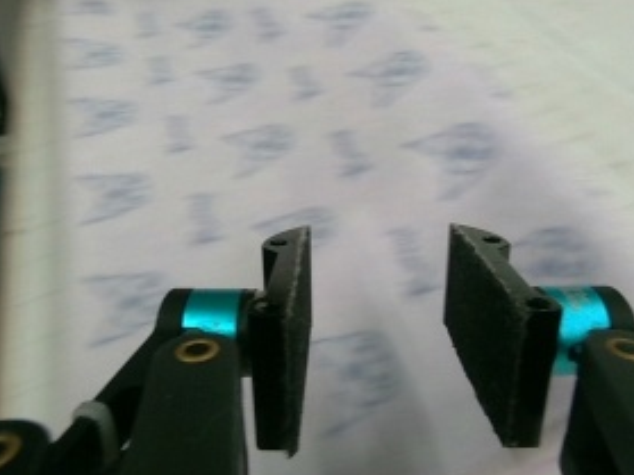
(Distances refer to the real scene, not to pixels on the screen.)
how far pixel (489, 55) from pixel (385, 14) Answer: Roughly 71 millimetres
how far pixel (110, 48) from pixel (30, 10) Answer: Roughly 104 millimetres
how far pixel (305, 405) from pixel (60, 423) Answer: Roughly 80 millimetres
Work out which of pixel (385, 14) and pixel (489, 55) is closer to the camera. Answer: Pixel (489, 55)
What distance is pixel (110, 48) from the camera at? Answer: Roughly 305 millimetres
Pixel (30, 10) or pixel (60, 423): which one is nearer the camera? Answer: Pixel (60, 423)
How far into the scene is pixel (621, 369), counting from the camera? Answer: Roughly 62 millimetres
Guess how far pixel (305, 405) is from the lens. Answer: Roughly 150 millimetres
